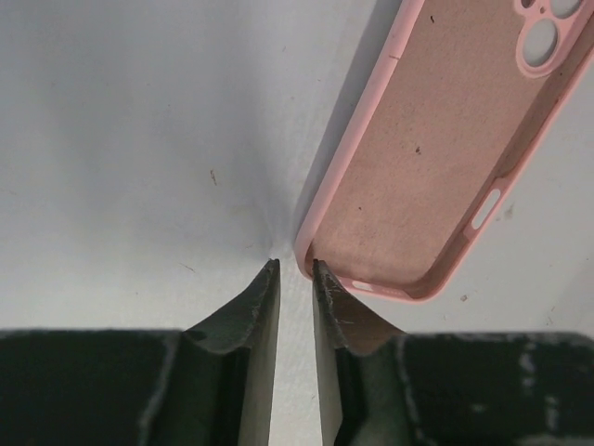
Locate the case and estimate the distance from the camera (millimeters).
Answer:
[445,139], 147 millimeters

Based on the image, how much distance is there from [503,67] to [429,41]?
3.3cm

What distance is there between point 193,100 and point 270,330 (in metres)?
0.082

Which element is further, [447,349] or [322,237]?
[322,237]

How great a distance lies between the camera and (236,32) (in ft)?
0.384

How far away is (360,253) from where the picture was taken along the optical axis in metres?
0.163

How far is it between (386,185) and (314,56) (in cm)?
5.9

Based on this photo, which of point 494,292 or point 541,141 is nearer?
point 541,141

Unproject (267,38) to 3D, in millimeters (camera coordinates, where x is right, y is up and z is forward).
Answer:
(-10, 60, 120)

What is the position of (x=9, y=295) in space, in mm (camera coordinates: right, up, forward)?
(-115, -30, 143)

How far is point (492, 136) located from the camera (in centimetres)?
15.0

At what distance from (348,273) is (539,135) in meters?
0.101

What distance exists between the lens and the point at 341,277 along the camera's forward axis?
16.9 centimetres

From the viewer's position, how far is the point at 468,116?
0.471 ft

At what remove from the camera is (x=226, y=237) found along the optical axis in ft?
0.490

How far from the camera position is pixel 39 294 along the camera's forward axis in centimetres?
14.5

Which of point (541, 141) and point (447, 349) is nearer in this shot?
point (447, 349)

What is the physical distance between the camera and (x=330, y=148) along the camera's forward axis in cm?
14.1
